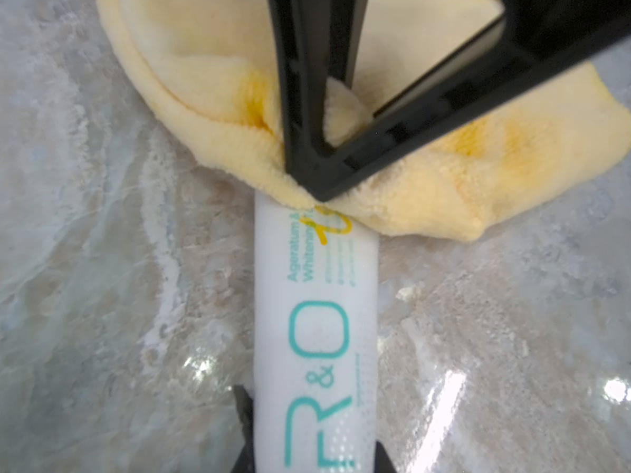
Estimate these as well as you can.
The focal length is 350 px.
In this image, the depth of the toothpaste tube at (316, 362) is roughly 8.3 cm.
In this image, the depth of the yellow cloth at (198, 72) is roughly 10.6 cm.
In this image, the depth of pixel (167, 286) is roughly 11.0 cm.
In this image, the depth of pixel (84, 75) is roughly 13.2 cm.
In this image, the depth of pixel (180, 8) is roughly 11.8 cm.
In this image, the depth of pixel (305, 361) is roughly 8.4 cm.
